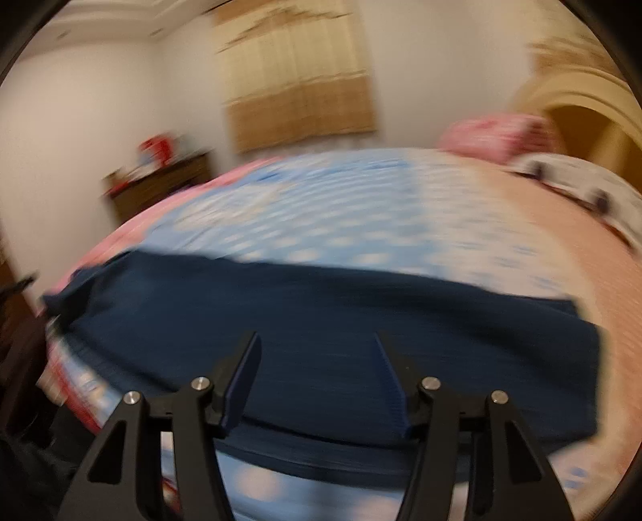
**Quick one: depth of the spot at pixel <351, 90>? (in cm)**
~174.5 cm

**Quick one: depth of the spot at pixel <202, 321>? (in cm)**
~23.8 cm

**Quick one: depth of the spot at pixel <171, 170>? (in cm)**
~196.9 cm

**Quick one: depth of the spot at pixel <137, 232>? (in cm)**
~62.1 cm

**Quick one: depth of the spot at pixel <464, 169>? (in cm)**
~65.1 cm

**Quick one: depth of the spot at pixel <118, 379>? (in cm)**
~18.0 cm

